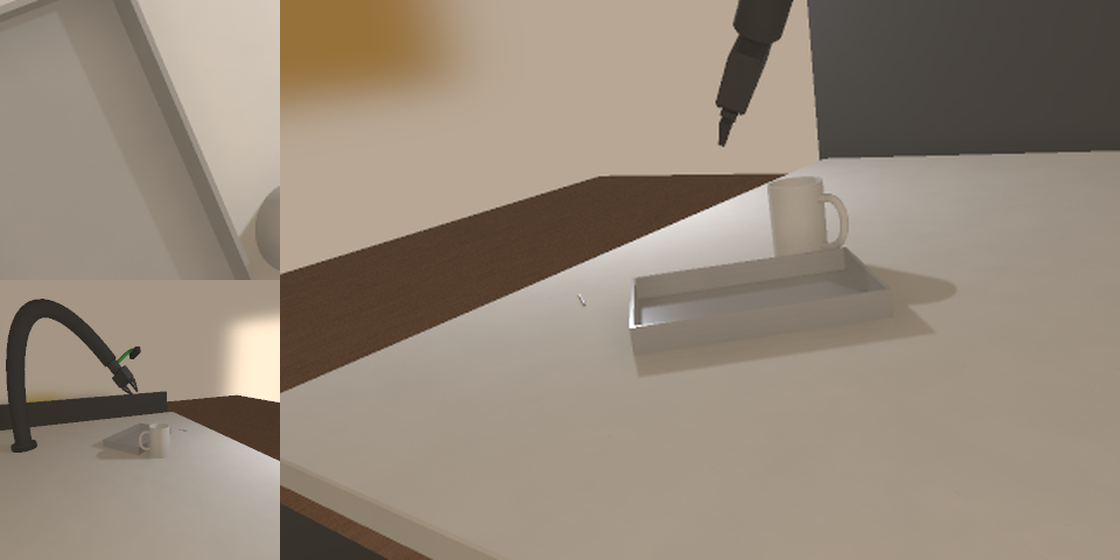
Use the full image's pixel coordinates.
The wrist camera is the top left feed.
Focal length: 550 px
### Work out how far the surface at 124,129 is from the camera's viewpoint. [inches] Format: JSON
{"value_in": 13.6}

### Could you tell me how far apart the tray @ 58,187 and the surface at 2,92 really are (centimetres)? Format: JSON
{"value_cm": 6.3}

